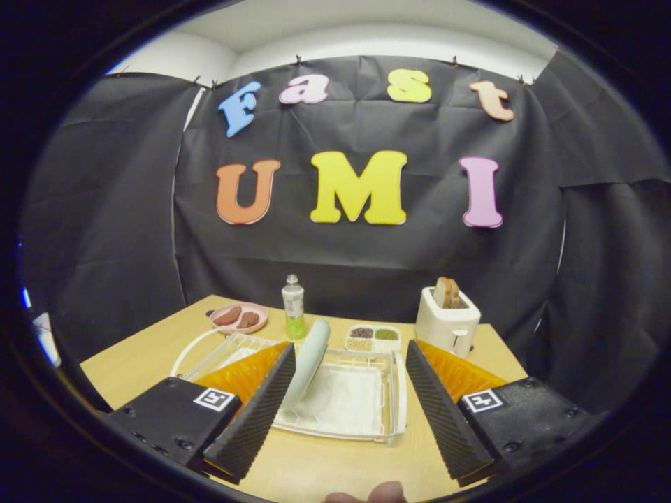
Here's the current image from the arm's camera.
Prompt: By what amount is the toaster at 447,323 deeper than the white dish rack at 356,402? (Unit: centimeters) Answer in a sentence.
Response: Relative to the white dish rack at 356,402, the toaster at 447,323 is further back by 10.3 centimetres.

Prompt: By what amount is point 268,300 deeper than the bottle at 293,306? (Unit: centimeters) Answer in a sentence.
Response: Relative to the bottle at 293,306, point 268,300 is further back by 31.4 centimetres.

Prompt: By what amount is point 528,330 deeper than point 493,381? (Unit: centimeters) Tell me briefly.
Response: Relative to point 493,381, point 528,330 is further back by 62.2 centimetres.

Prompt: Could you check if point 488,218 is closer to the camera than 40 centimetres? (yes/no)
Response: no

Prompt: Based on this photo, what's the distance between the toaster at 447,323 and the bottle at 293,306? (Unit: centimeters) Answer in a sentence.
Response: The estimated distance from the bottle at 293,306 to the toaster at 447,323 is 40.7 centimetres.

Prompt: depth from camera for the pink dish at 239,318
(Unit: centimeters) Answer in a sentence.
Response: The camera sees the pink dish at 239,318 at a depth of 69.2 centimetres.

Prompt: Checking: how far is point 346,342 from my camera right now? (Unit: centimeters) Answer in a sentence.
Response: Judging by eye, point 346,342 is 60.1 centimetres from the camera.

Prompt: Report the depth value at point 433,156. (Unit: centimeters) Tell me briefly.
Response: The picture puts point 433,156 at a depth of 71.8 centimetres.

